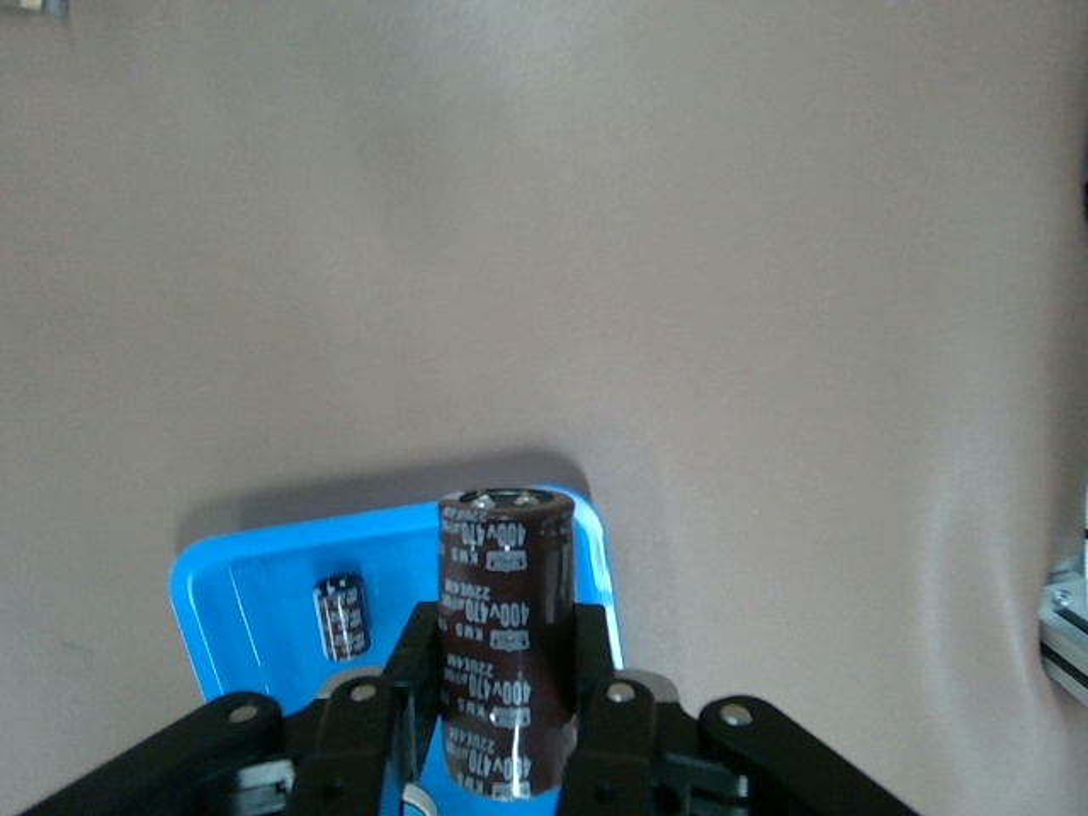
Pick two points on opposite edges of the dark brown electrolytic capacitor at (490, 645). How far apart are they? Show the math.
Actual span ≈ 2.7 cm
Endpoints: (442, 645), (572, 645)
Span in the image = 572 - 442 = 130 px
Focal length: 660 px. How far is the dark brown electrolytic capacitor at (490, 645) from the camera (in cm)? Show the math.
Depth = focal length × actual span / span in the image = 660 × 2.7 / 130 = 13.7 cm
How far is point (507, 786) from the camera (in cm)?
13.1
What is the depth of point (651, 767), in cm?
9.5
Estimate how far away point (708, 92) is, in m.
0.36
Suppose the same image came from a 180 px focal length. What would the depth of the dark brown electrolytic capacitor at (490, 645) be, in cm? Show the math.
Depth = focal length × actual span / span in the image = 180 × 2.7 / 130 = 3.7 cm
